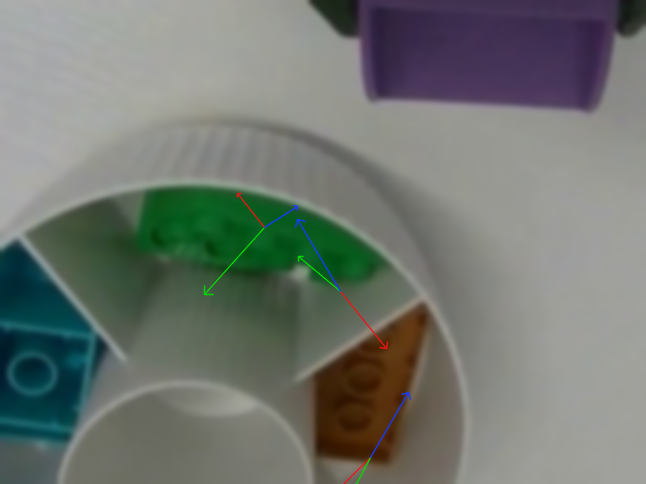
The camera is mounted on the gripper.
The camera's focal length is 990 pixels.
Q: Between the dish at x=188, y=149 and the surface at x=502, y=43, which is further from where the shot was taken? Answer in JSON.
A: {"answer": "dish at x=188, y=149"}
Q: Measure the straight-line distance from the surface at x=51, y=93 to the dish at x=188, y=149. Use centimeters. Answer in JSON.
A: {"answer_cm": 8.2}
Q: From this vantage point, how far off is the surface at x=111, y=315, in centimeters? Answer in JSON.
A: {"answer_cm": 27.4}
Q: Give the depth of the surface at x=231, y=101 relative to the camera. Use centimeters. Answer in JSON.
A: {"answer_cm": 33.9}
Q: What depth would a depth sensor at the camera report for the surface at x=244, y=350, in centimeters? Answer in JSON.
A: {"answer_cm": 26.6}
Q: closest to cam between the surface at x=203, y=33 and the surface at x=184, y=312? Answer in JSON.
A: {"answer": "surface at x=184, y=312"}
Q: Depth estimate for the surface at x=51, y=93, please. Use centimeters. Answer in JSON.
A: {"answer_cm": 33.8}
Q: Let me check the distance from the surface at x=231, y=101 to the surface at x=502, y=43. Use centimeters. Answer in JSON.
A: {"answer_cm": 21.6}
